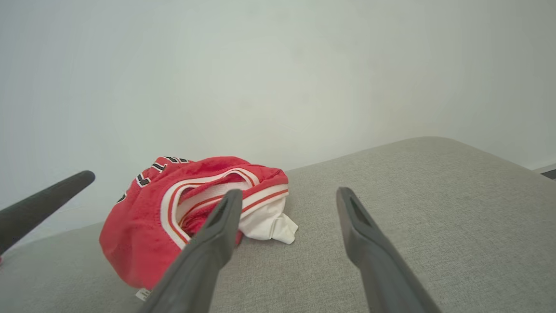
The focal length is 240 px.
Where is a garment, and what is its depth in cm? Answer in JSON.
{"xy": [161, 210], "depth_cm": 23.2}
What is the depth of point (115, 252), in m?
0.219
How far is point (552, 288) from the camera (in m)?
0.171
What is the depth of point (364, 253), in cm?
7.9
